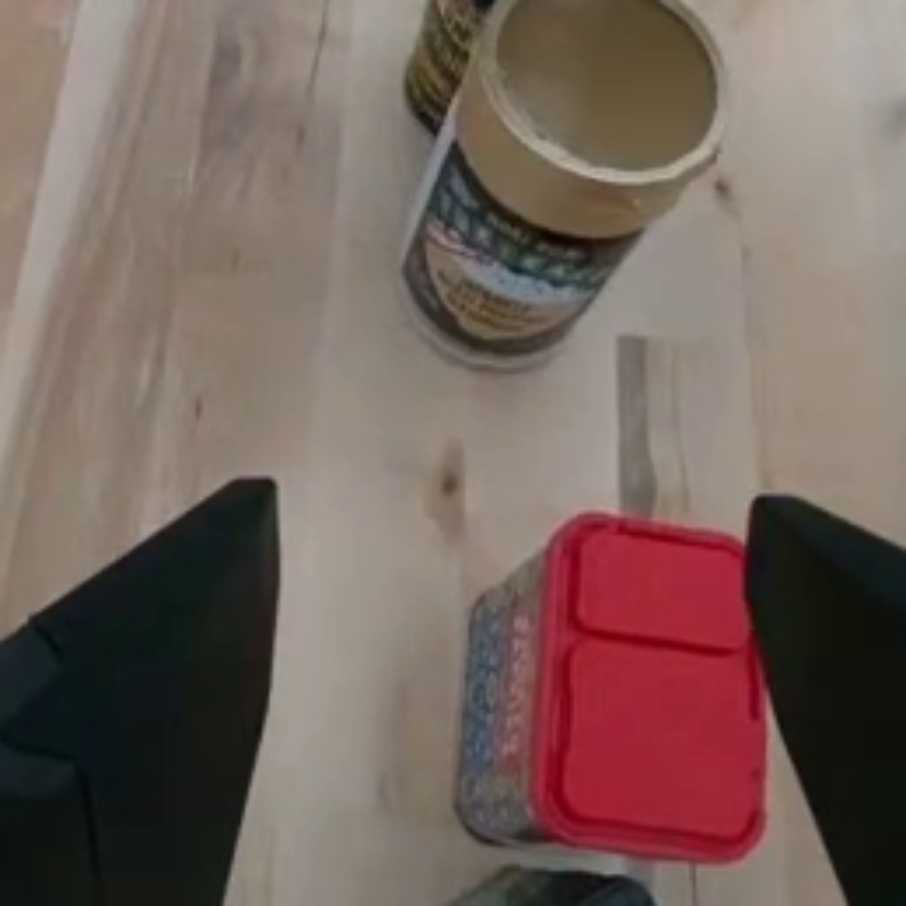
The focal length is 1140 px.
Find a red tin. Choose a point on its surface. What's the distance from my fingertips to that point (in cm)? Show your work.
Where the fingertips would meet: pixel (526, 539), depth ≈ 10.9 cm
Red tin: pixel (620, 687), depth ≈ 22.7 cm
Forward = object depth - fingertip depth = 22.7 - 10.9 = 11.8 cm
Right of the fingertips ≈ 3.0 cm
Down from the fingertips ≈ 5.0 cm
Straight-line distance = √(forward² + right² + down²) = √(11.8² + 3.0² + 5.0²) = 13.2 cm
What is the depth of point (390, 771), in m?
0.29
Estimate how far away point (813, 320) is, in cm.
36.8
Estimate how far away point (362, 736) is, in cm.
29.2
